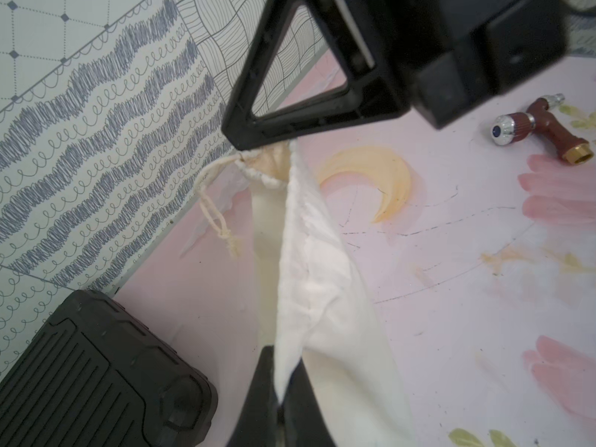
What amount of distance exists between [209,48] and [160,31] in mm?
88

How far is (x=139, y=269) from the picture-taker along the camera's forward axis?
1.452ft

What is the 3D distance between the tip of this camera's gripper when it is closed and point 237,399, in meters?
0.270

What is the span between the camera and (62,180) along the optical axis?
33.1 centimetres

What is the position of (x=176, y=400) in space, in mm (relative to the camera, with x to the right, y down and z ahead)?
(-125, 170, 252)

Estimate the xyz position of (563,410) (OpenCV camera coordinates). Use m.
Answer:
(0.236, 0.156, 0.247)

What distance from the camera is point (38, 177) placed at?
31.0 cm

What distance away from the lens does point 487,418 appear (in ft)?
0.834

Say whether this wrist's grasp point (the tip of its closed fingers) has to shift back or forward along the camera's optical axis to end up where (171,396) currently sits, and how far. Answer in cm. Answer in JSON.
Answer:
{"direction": "forward", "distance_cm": 15.7}

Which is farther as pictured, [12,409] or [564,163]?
[564,163]

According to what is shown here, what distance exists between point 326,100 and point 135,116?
0.392 meters

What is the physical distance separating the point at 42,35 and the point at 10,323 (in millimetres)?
381

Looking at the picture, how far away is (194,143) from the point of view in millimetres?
475

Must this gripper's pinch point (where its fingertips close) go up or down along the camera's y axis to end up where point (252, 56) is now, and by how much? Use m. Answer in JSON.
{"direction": "up", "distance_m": 0.110}

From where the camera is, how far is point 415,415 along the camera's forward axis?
26.6cm

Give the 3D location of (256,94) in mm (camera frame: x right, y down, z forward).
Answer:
(-19, -53, 109)

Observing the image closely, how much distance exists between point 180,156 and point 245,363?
35.6 cm

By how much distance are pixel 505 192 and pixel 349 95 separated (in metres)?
0.358

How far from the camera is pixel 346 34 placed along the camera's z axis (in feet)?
0.286

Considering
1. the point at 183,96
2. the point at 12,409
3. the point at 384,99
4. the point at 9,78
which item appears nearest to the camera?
the point at 384,99

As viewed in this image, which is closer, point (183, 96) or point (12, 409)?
point (12, 409)

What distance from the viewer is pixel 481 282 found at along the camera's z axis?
12.17 inches

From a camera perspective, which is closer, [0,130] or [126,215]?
[0,130]

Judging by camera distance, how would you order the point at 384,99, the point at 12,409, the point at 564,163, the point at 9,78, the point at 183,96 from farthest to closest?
1. the point at 183,96
2. the point at 564,163
3. the point at 12,409
4. the point at 9,78
5. the point at 384,99

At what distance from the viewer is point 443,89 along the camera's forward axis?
0.069 m

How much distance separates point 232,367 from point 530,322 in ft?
1.115

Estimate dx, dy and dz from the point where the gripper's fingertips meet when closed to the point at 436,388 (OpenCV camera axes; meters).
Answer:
(0.148, 0.110, 0.176)
